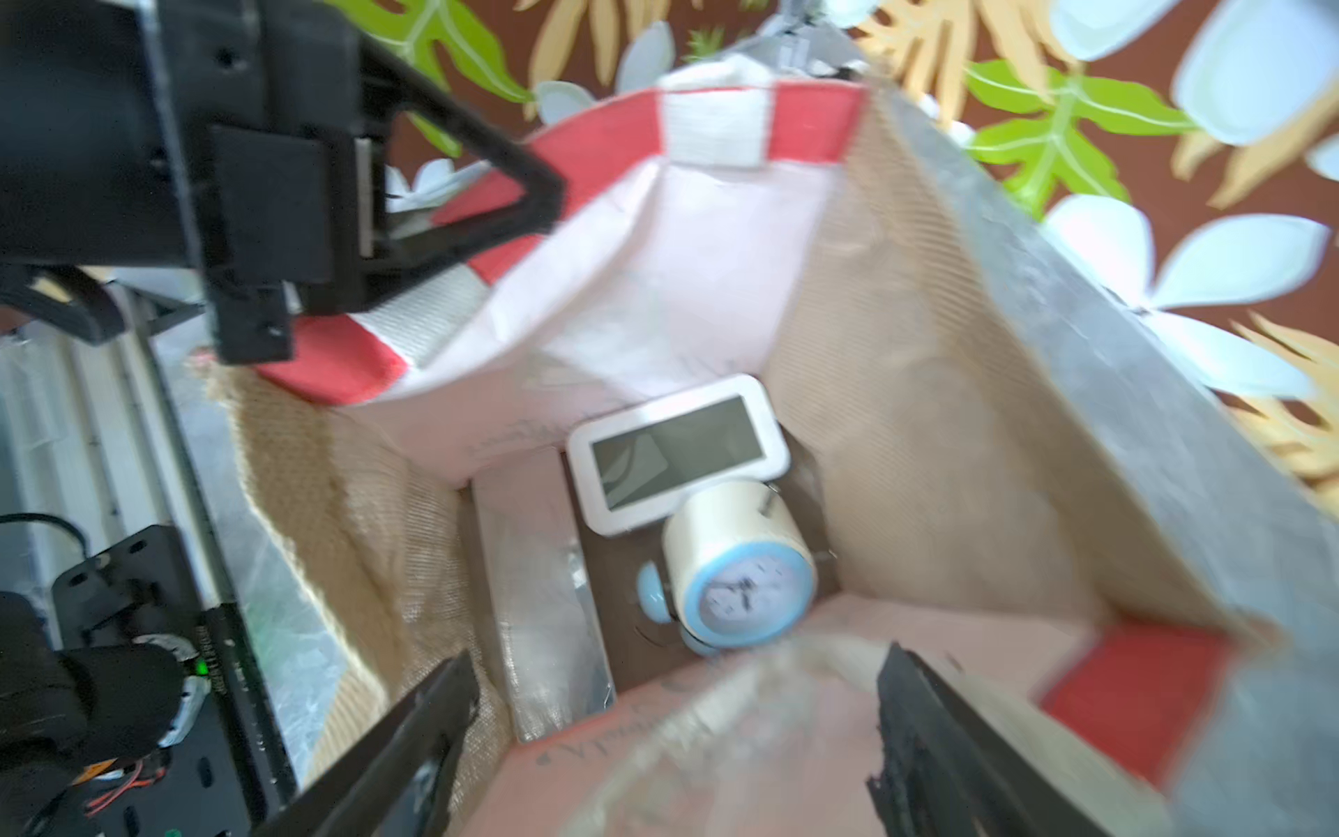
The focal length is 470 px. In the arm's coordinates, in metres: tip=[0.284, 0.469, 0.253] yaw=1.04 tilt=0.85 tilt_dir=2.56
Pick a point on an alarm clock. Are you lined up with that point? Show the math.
Alarm clock: pixel (736, 553)
Where the gripper would land if it went straight down: (647, 640)
Offset right in the picture ≈ 0.044 m
Offset up in the picture ≈ 0.042 m
Picture right, in the arm's axes = (cos(yaw), sin(yaw)) = (cos(1.04), sin(1.04)) = (0.506, 0.862)
Picture up, in the arm's axes = (-sin(yaw), cos(yaw)) = (-0.862, 0.506)
Move = offset right · picture right + offset up · picture up = 0.044 · (0.506, 0.862) + 0.042 · (-0.862, 0.506) = (-0.014, 0.059) m
Goal = tip + move = (0.284, 0.469) + (-0.014, 0.059) = (0.270, 0.528) m
Distance to move = √((-0.014)² + 0.059²) = 0.061 m
Lined up (within 0.02 m)? 0.061 ≥ 0.02, so no
